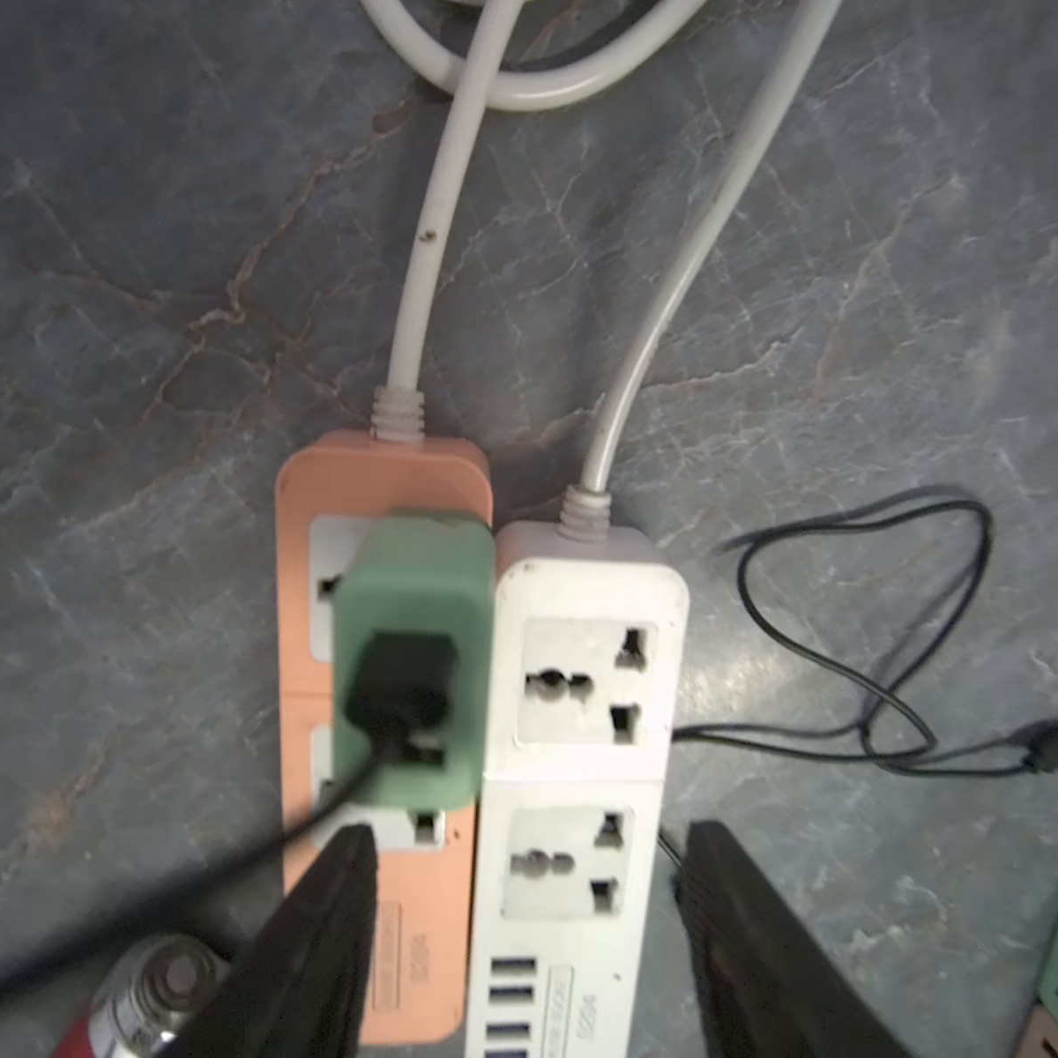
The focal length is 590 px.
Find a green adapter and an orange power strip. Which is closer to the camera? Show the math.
Green adapter: at (414, 597), depth ≈ 9.6 cm
Orange power strip: at (349, 479), depth ≈ 13.2 cm
Compare the depths: 9.6 < 13.2
Closer to the camera: green adapter
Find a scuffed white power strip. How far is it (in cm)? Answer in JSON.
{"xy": [591, 604], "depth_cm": 13.3}
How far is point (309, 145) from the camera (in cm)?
14.4
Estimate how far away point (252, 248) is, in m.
0.148
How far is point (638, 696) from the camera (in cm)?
13.8
